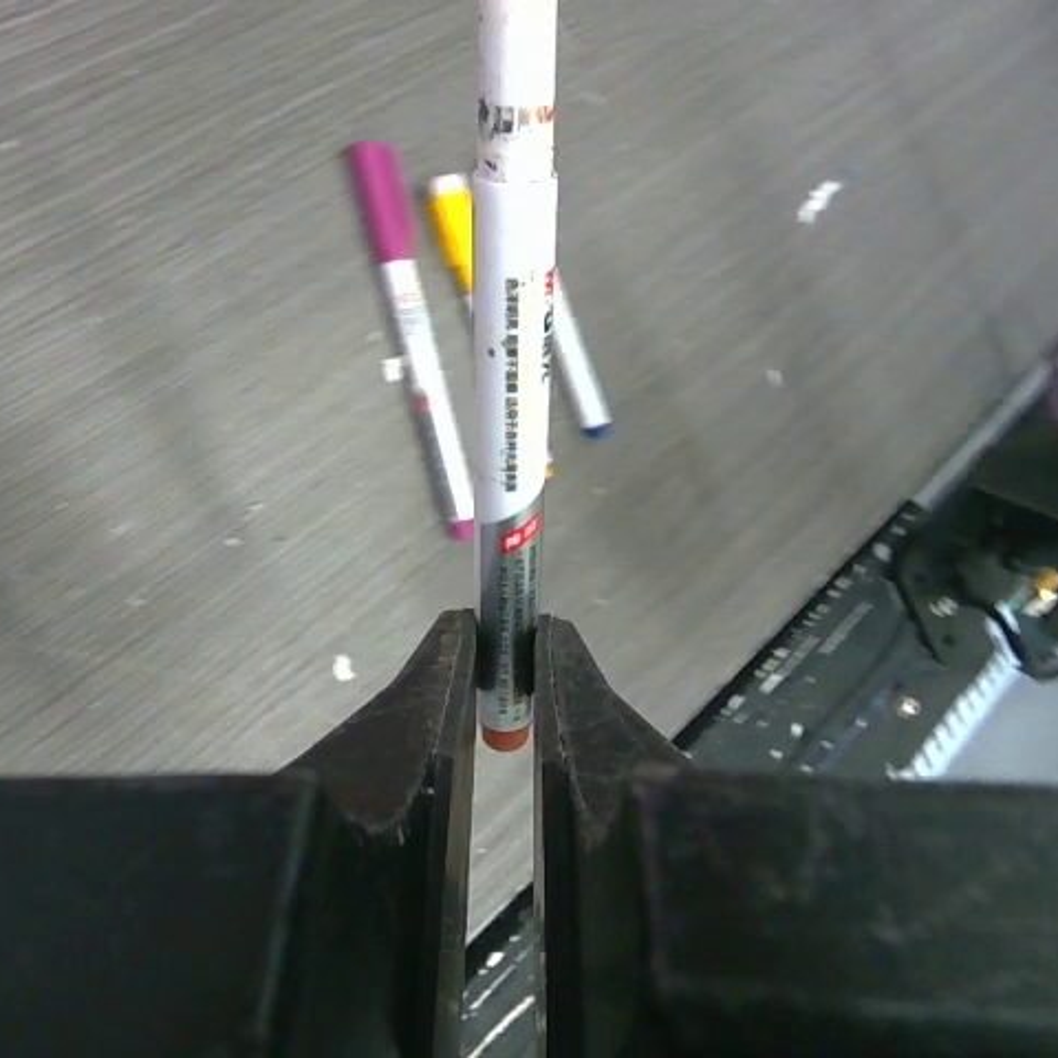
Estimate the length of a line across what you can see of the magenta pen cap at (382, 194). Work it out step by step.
Actual size ≈ 4.0 cm
Edge pixels: (369, 141), (399, 259)
Size in the image = √((399 - 369)² + (259 - 141)²) = 122 px
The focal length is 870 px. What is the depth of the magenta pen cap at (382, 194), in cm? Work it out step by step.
Distance from the camera = focal length · actual size / size in the image = 870 · 4.0 / 122 = 28.5 cm
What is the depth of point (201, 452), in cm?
27.3
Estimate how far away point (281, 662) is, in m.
0.29
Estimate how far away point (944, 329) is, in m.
0.46
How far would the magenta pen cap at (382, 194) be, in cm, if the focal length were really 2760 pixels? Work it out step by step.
Distance from the camera = focal length · actual size / size in the image = 2760 · 4.0 / 122 = 90.5 cm
